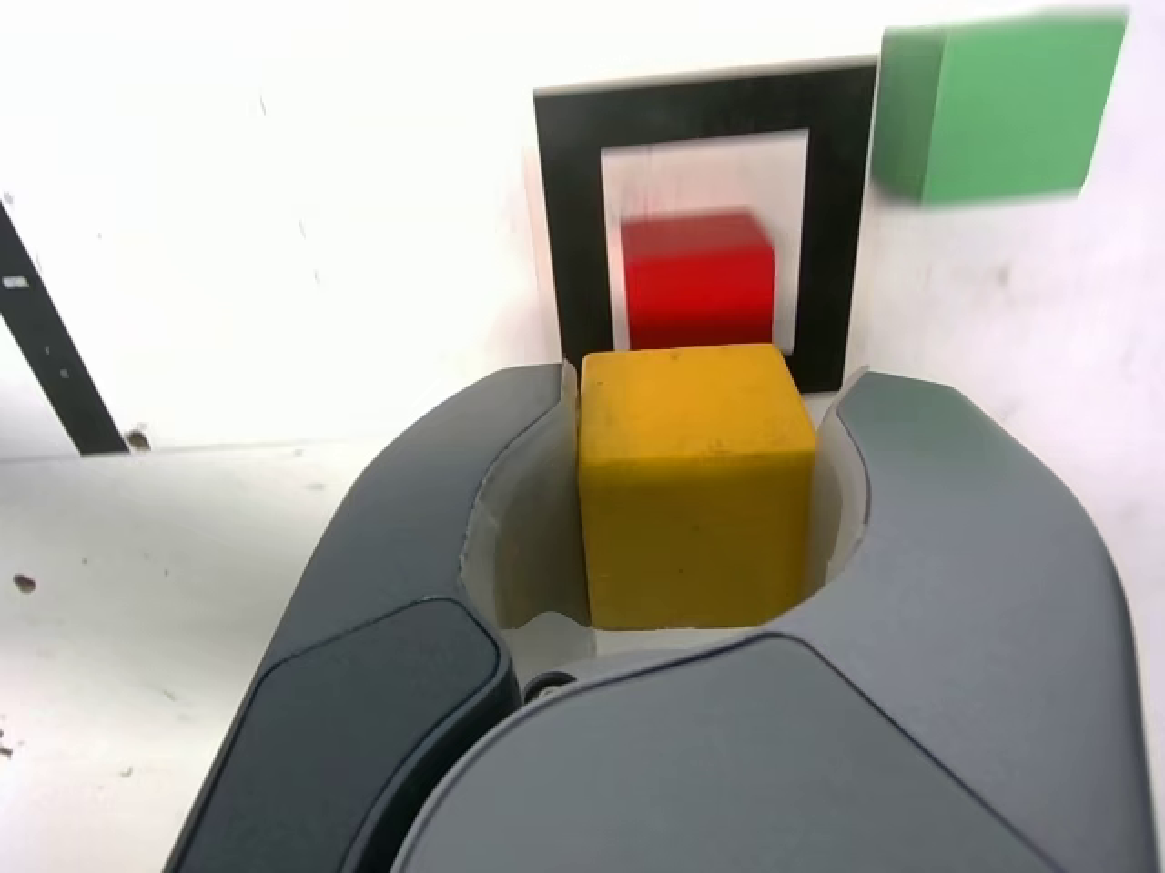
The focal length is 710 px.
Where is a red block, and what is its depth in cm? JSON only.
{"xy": [698, 271], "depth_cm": 18.5}
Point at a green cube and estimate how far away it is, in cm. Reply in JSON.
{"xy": [992, 104], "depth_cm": 16.6}
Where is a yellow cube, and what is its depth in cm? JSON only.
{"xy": [734, 535], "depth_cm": 11.8}
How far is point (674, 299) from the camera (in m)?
0.189
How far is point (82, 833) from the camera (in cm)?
40.9
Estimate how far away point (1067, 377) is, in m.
0.248
